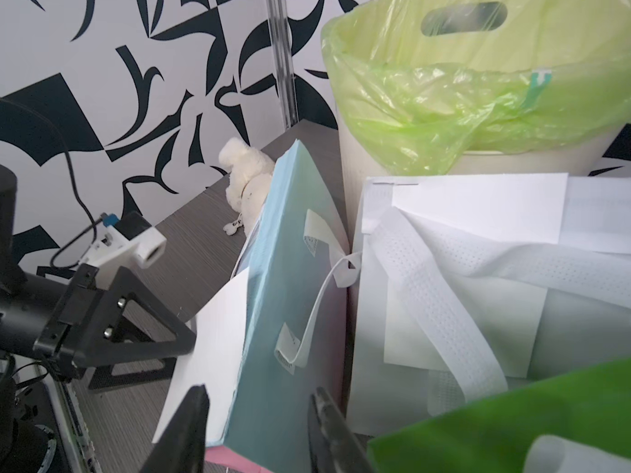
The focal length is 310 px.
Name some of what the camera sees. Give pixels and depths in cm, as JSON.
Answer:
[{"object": "receipt", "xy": [214, 328], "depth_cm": 20.5}]

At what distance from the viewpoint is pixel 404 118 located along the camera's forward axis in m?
0.245

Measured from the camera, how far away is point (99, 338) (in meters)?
0.185

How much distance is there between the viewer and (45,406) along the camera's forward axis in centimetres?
37.1

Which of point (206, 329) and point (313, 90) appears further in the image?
point (313, 90)

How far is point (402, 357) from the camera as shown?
8.99 inches

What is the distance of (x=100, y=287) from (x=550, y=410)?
28.3 centimetres

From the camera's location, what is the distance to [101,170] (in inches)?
20.87

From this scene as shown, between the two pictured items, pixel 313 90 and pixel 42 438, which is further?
pixel 313 90

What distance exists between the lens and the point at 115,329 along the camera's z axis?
20.2 cm

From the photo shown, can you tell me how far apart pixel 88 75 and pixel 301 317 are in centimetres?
53.3

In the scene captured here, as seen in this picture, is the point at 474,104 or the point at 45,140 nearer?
the point at 474,104

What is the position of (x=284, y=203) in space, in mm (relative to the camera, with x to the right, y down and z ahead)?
(-27, -24, 238)

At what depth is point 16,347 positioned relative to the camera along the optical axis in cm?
18.2

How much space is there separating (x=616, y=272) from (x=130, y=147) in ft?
2.178

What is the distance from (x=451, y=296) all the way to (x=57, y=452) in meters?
0.475

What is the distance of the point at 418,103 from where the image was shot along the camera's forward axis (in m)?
0.232

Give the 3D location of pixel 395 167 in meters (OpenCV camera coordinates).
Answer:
(0.065, -0.055, 0.272)
